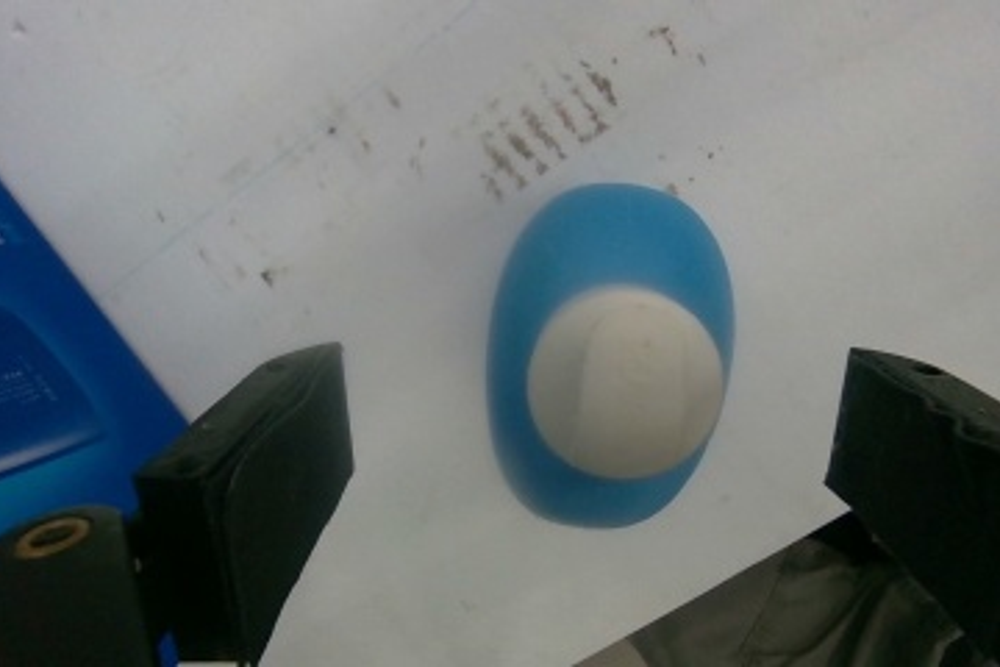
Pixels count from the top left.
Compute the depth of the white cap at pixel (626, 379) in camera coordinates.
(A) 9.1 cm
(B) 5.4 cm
(A) 9.1 cm
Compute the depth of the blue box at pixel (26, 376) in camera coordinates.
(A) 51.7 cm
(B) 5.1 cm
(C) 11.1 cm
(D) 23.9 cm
(D) 23.9 cm
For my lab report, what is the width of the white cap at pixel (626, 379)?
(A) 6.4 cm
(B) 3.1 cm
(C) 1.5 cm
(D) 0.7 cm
(B) 3.1 cm
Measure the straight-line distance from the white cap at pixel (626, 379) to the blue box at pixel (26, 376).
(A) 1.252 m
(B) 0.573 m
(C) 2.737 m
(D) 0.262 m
(D) 0.262 m
